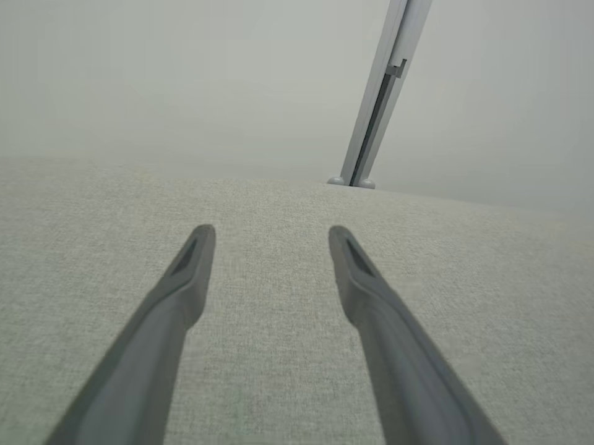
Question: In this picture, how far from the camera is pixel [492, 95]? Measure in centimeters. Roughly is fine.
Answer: 64 cm

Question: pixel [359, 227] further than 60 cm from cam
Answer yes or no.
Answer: No

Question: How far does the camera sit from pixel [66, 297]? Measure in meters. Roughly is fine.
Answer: 0.19 m

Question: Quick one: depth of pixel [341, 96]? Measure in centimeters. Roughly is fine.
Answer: 61 cm

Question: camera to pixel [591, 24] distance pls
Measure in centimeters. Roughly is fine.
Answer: 56 cm

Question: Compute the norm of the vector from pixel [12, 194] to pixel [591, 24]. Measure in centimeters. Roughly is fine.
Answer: 97 cm

